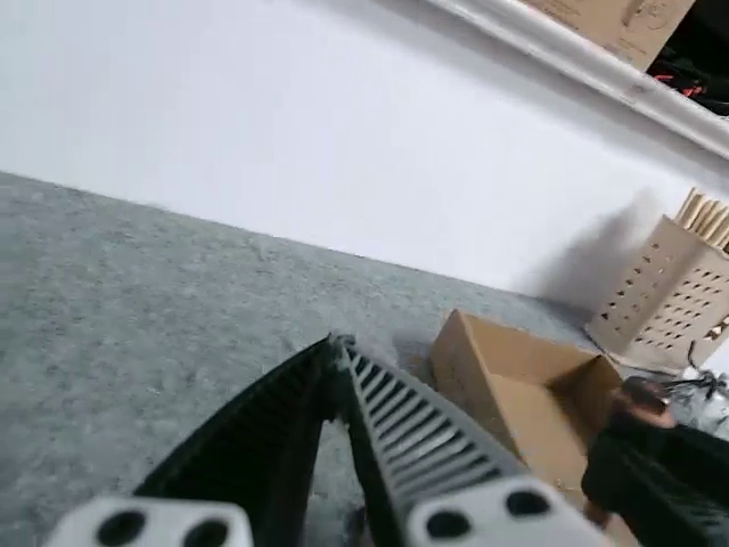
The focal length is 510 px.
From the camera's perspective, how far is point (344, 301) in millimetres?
443

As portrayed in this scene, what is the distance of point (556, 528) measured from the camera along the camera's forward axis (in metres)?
0.069

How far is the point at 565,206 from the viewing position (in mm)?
568

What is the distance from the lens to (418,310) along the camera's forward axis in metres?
0.482

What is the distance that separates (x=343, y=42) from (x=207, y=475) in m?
0.395

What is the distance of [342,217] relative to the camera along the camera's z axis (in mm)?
502

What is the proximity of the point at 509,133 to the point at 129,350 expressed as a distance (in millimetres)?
387

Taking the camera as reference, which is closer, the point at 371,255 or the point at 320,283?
the point at 320,283

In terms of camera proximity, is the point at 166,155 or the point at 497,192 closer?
the point at 166,155

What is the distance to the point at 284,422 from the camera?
0.103 metres

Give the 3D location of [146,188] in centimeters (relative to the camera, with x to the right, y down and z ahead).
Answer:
(-18.6, -7.4, 43.8)

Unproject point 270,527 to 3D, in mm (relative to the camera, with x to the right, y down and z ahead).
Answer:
(-14, 38, 78)

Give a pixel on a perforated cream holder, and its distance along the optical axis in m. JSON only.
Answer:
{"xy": [672, 296], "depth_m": 0.537}

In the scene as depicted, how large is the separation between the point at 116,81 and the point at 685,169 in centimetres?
58.3

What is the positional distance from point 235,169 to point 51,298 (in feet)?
0.629

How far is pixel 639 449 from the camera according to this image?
0.155 metres

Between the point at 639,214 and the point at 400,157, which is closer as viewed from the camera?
the point at 400,157

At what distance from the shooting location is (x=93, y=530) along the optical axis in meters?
0.069
